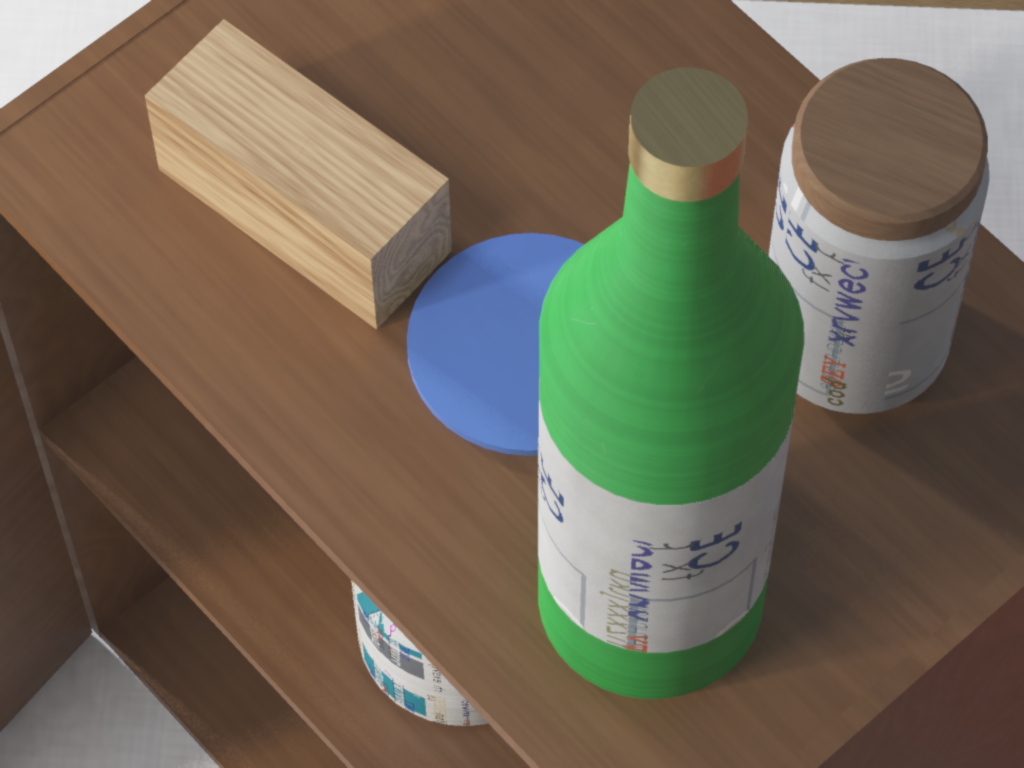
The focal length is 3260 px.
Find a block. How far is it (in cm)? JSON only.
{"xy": [300, 173], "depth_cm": 111.7}
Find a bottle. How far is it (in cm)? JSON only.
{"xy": [665, 410], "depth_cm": 90.6}
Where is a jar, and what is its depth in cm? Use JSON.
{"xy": [879, 228], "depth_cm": 101.5}
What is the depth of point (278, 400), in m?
1.13
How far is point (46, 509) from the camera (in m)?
1.43
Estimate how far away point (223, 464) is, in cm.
136.0
